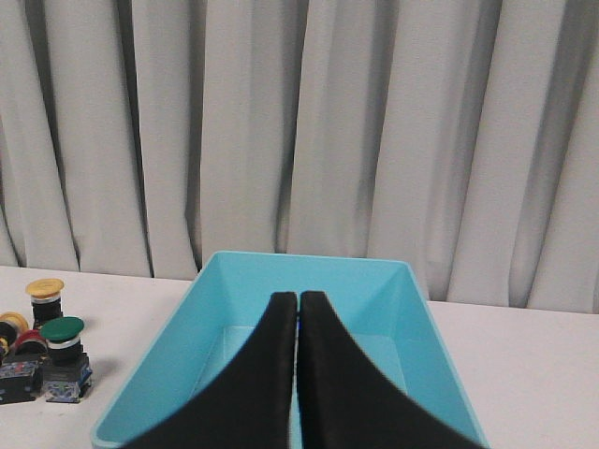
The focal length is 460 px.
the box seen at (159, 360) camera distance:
14.7 in
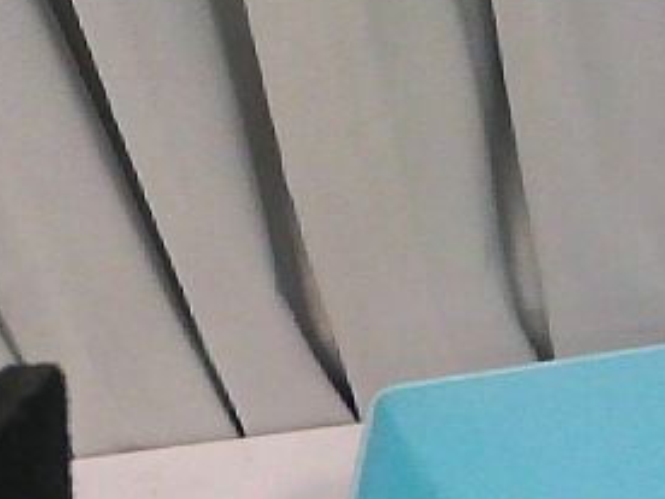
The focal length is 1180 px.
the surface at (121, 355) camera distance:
29.5 in
